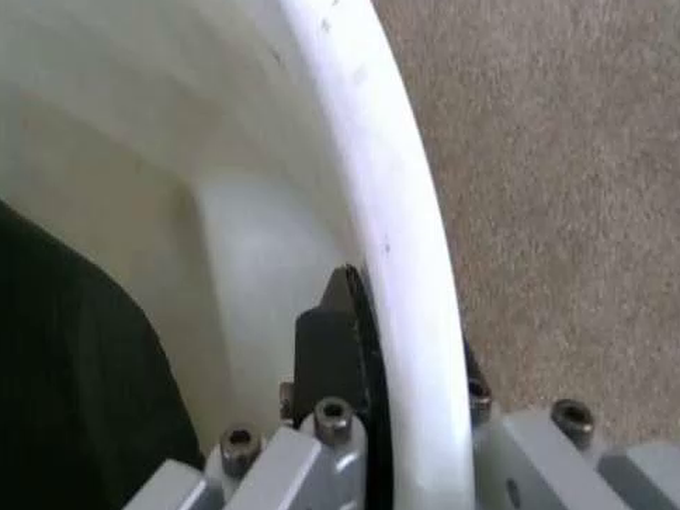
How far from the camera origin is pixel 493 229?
320mm

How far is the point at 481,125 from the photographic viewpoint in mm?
330

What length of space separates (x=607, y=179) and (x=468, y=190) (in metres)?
0.089

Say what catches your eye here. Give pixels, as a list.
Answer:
- white wall [403, 231]

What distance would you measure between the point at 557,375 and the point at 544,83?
5.89 inches

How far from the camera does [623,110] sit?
1.044 ft

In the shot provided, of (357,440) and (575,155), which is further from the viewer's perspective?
(575,155)

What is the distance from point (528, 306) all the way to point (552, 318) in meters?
0.016

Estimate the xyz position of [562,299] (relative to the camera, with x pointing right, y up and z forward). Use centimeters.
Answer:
(14.7, -2.3, 30.9)

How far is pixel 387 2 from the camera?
0.351 meters

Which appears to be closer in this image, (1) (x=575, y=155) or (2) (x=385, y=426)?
(2) (x=385, y=426)

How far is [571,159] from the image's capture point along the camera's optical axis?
319mm

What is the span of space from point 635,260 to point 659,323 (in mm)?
33

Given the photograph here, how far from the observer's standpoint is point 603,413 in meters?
0.299

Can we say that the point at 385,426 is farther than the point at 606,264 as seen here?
No

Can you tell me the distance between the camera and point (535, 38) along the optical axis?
332mm

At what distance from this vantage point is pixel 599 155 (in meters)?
0.317

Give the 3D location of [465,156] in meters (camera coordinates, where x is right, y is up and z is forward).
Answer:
(0.087, 0.051, 0.329)
